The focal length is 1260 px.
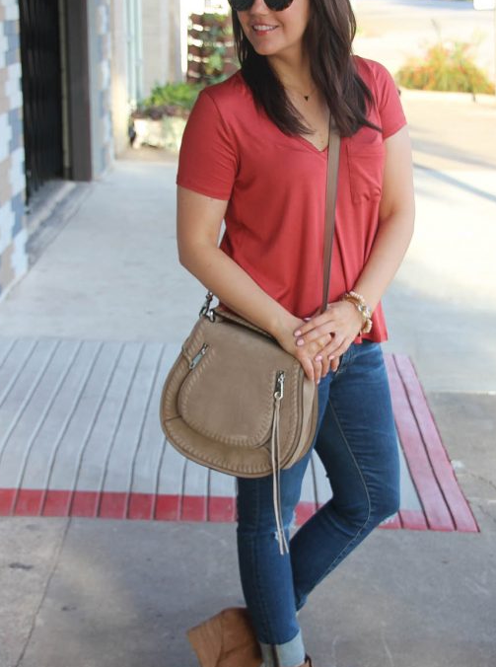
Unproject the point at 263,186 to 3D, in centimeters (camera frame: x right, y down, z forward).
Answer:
(3, -30, 261)

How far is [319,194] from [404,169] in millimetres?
307

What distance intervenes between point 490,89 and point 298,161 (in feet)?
58.0

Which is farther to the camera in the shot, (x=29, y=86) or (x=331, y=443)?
(x=29, y=86)

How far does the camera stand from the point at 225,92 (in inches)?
103

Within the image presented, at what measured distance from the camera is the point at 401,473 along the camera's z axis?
175 inches

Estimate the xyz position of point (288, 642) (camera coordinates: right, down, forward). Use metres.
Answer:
(0.09, 0.70, 2.85)

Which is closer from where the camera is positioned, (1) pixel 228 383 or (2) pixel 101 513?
(1) pixel 228 383

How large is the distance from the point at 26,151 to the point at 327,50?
6198mm

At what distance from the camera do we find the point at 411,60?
20832 millimetres

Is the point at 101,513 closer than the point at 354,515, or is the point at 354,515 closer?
the point at 354,515

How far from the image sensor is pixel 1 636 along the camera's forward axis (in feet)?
10.9

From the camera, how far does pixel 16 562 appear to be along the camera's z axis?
12.2ft

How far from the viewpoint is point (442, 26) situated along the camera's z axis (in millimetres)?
42811

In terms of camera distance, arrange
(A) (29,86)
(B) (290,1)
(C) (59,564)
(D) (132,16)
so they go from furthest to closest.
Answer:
(D) (132,16) > (A) (29,86) > (C) (59,564) > (B) (290,1)

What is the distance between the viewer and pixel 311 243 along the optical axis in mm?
2648

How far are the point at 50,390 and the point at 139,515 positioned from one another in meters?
1.01

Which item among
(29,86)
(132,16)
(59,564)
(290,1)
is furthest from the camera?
(132,16)

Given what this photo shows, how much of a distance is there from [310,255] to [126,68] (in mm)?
9807

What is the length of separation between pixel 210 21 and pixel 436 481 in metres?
13.6

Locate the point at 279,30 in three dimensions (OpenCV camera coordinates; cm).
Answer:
(7, -64, 264)

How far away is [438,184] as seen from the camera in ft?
35.5

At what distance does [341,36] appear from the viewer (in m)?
2.70
